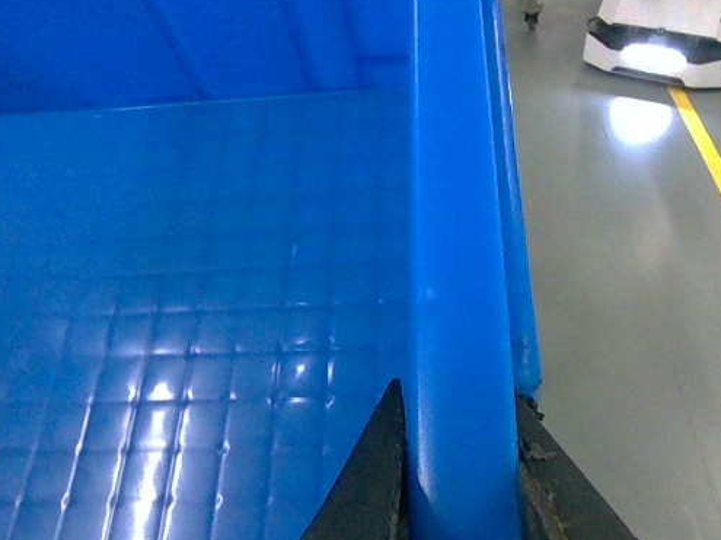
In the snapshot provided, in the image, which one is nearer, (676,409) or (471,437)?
(471,437)

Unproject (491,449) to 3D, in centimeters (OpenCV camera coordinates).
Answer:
(1.7, 2.4, 7.7)

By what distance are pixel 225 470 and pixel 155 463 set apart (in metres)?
0.032

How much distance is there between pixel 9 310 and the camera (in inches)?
11.87

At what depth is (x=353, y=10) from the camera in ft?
0.874

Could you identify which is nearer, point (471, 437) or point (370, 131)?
point (471, 437)

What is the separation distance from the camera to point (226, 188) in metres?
0.310

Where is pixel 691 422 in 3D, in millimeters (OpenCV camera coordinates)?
(625, 290, 1078)

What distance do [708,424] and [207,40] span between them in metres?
1.147

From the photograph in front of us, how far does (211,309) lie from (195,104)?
0.415ft

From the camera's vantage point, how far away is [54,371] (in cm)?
28.3

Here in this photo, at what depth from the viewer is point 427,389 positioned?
81 millimetres

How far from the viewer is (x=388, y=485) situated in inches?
2.99

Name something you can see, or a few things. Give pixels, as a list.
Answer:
- white wheeled vehicle (672, 6)

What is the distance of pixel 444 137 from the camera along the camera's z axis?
0.106 m

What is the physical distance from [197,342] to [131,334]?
0.034m

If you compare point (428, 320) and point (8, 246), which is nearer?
point (428, 320)

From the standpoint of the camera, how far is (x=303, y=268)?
28.5cm
